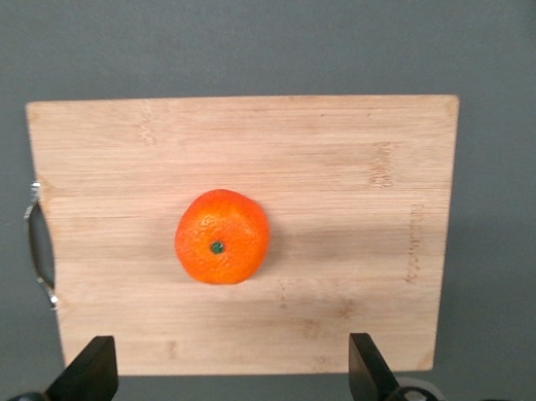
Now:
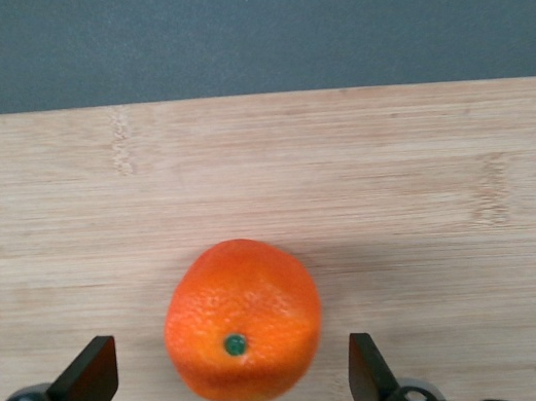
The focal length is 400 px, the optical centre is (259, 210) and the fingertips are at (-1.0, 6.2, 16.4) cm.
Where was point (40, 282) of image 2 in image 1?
[89, 213]
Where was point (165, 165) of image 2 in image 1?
[174, 139]
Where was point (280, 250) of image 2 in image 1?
[246, 198]
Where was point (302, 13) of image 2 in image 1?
[268, 43]
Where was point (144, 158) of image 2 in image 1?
[161, 135]
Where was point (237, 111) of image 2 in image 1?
[222, 107]
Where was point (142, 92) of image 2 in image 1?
[160, 89]
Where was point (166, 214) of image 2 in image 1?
[174, 171]
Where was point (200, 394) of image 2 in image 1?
[194, 278]
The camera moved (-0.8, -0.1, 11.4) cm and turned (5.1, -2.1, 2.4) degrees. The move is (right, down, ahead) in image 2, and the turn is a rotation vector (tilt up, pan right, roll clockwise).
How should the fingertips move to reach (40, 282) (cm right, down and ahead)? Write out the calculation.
In image 1: (89, 213)
Lens distortion: small
Corrected for the turn = (89, 213) rotated by (-5.1, 2.1, -2.4) degrees = (106, 255)
Parallax in x = 106 - 40 = 66 px
Pixels from centre = 106 - 259 = -153 px
Depth = (focal length × move right - pixels from centre × move ahead) / parallax = (400 × (-0.8) - (-153) × 11.4) / 66 = (-320 - (-1744.2)) / 66 = 1424.2 / 66 = 21.6 cm
Right of the camera = (x - centre x) × depth / focal length = (40 - 259) × 21.6 / 400 = -11.8 cm
Down from the camera = (y - centre y) × depth / focal length = (282 - 210) × 21.6 / 400 = 3.9 cm
Offset = (right, down, depth) - fingertips = (-11.8, 3.9, 21.6) - (-1.0, 6.2, 16.4) = (-10.8, -2.3, 5.2) cm
Between the fingers? no
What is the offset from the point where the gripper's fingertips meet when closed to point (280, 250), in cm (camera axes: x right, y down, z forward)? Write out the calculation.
In image 1: (246, 198)
Lens distortion: small
Corrected for the turn = (246, 198) rotated by (-5.1, 2.1, -2.4) degrees = (261, 234)
Parallax in x = 261 - 280 = -19 px
Pixels from centre = 261 - 259 = 2 px
Depth = (focal length × move right - pixels from centre × move ahead) / parallax = (400 × (-0.8) - 2 × 11.4) / (-19) = (-320 - 22.8) / (-19) = -342.8 / (-19) = 18.0 cm
Right of the camera = (x - centre x) × depth / focal length = (280 - 259) × 18.0 / 400 = 0.9 cm
Down from the camera = (y - centre y) × depth / focal length = (250 - 210) × 18.0 / 400 = 1.8 cm
Offset = (right, down, depth) - fingertips = (0.9, 1.8, 18.0) - (-1.0, 6.2, 16.4) = (1.9, -4.4, 1.6) cm
Between the fingers? no
